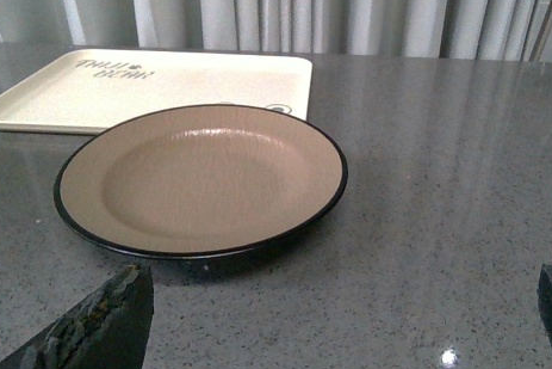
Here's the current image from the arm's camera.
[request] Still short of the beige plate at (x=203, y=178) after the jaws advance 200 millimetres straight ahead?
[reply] yes
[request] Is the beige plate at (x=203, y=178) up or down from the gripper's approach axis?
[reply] down
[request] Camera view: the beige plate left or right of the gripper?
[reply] left
